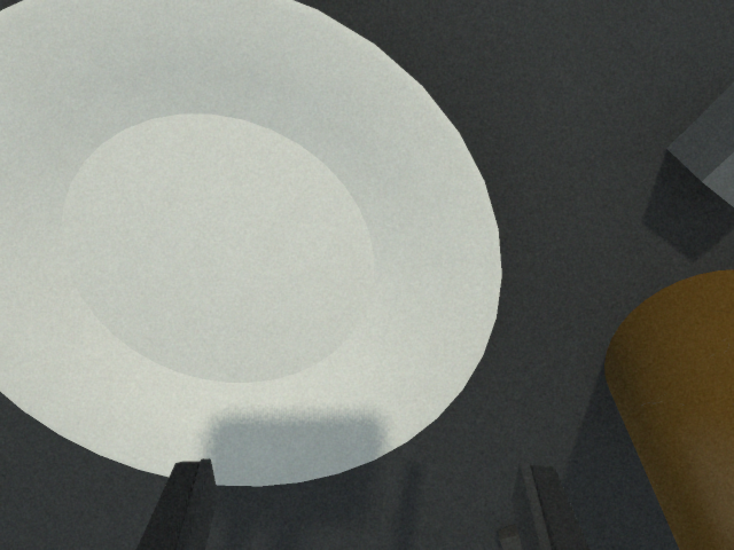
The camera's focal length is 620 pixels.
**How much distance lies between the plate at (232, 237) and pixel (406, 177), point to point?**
Around 6.9 centimeters.

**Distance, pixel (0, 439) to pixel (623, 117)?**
30.0 centimeters

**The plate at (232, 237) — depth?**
That's 22.5 centimeters.

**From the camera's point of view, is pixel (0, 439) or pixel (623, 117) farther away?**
Pixel (0, 439) is further away.

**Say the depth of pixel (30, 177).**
Estimated at 21.0 centimeters.

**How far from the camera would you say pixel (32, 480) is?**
The depth is 30.7 centimeters.

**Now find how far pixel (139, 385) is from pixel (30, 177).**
Around 9.5 centimeters.

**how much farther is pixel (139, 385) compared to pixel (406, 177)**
Roughly 5.8 centimeters farther from the camera.

